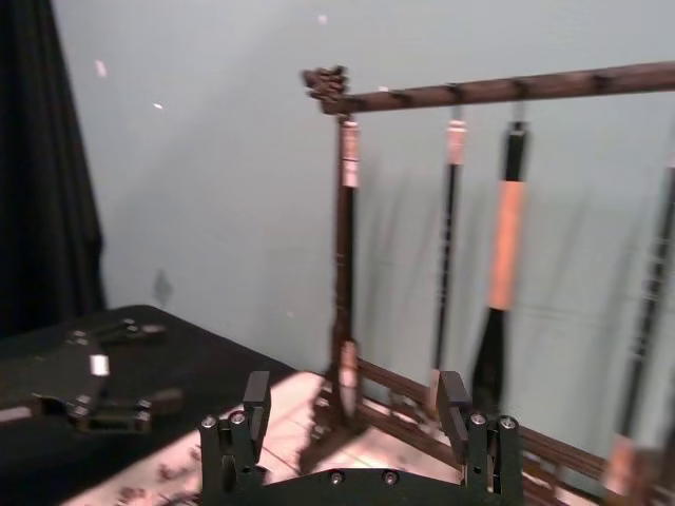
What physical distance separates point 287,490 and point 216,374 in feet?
1.671

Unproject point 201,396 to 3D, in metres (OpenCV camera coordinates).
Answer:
(-0.168, 0.182, 0.522)

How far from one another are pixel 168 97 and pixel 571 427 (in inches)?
28.73

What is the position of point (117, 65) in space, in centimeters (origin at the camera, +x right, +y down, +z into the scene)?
(-41.6, -35.9, 78.9)

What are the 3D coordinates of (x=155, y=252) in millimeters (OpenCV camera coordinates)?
(-361, -1, 834)

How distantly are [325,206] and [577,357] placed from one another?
31.7 centimetres

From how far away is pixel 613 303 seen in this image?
33.6 centimetres

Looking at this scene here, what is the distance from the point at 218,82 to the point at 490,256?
461 millimetres

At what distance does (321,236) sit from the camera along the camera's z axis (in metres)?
0.540

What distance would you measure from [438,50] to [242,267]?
420 millimetres

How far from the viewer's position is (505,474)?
0.386ft

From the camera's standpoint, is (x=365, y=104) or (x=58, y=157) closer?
(x=365, y=104)

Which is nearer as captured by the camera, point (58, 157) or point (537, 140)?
point (537, 140)

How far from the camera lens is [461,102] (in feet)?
0.910

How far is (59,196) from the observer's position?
0.804 meters

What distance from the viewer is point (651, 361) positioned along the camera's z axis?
326 millimetres

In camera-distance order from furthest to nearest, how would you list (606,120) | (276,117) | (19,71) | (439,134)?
(19,71) → (276,117) → (439,134) → (606,120)

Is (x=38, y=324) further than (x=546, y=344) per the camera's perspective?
Yes

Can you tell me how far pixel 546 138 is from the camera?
1.138 feet

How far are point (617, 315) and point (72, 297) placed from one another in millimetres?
927

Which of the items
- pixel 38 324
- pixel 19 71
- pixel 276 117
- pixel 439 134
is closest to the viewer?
pixel 439 134

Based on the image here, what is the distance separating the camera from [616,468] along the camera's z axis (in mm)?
259

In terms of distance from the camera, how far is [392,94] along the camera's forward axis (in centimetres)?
31.4
